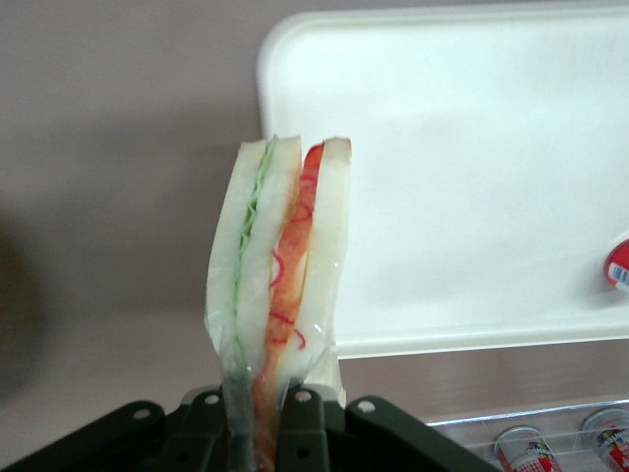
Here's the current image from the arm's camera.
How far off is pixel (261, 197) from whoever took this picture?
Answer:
0.146 m.
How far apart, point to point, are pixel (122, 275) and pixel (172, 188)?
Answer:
0.087 m.
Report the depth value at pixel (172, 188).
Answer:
0.285 m.
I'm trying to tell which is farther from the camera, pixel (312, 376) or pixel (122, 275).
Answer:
Pixel (122, 275).
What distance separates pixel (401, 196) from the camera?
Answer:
0.294 m.
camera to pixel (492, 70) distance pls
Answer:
0.261 m.
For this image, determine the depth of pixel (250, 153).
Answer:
0.161 m.
